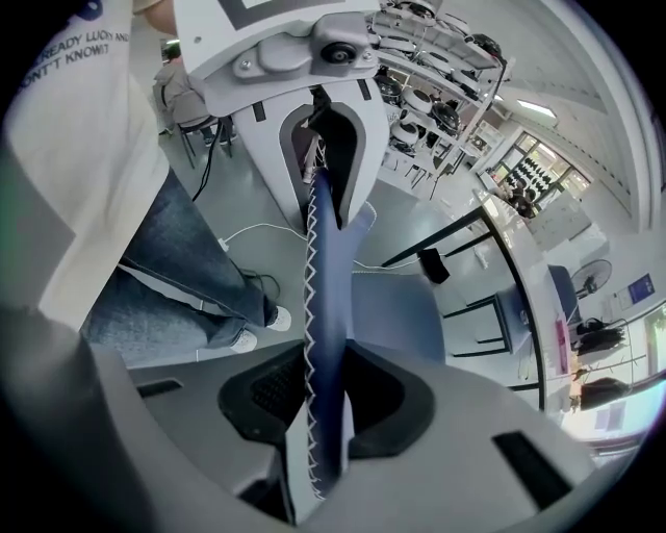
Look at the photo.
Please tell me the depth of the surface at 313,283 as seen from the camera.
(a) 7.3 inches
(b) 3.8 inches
(b)
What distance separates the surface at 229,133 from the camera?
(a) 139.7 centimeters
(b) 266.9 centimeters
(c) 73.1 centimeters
(a)
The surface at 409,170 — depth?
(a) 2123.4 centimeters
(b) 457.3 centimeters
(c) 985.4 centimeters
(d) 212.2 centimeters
(d)
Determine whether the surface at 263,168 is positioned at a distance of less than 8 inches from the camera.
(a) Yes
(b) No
(a)
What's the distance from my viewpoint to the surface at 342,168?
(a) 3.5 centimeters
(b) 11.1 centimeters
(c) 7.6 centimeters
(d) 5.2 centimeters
(b)
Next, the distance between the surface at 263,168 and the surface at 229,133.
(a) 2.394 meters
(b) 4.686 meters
(a)
